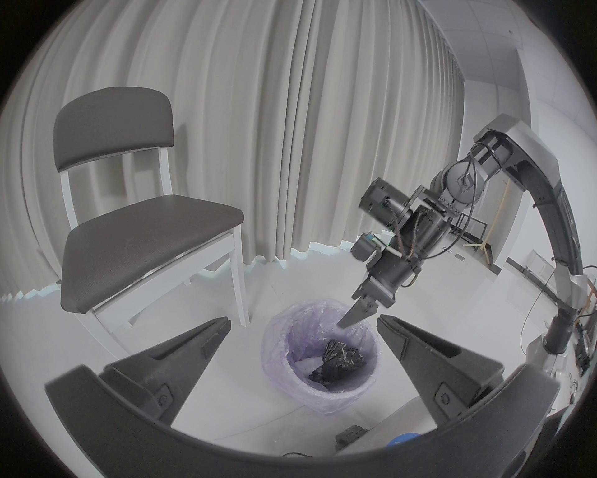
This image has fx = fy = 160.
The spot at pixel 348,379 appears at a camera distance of 11.7 inches.
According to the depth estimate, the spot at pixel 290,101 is 21.4 inches from the camera.
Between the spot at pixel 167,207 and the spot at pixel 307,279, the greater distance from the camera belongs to the spot at pixel 307,279.
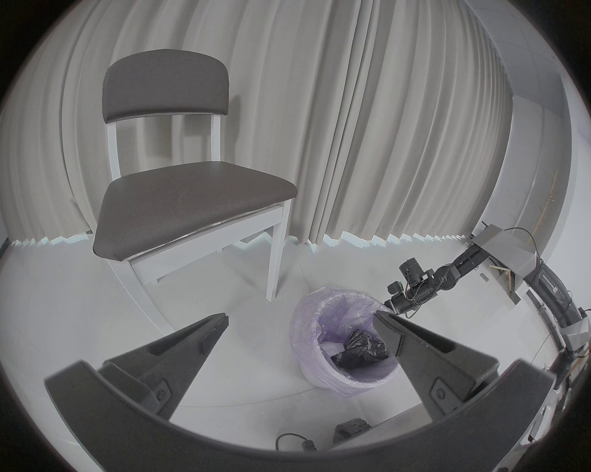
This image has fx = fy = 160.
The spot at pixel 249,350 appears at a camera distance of 16.4 inches.
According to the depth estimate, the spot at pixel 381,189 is 33.7 inches from the camera.
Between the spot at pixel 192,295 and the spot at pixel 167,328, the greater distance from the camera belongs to the spot at pixel 192,295.
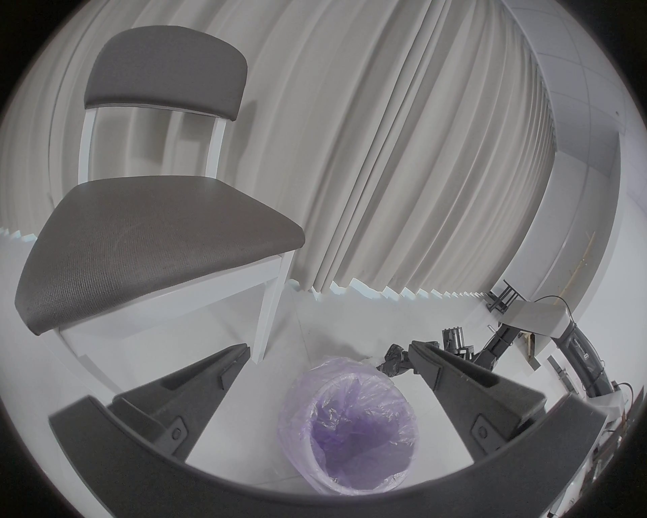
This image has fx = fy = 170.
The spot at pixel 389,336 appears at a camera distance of 30.7 inches.
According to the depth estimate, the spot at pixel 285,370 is 19.0 inches from the camera.
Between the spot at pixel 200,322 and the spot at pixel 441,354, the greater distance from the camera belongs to the spot at pixel 200,322.
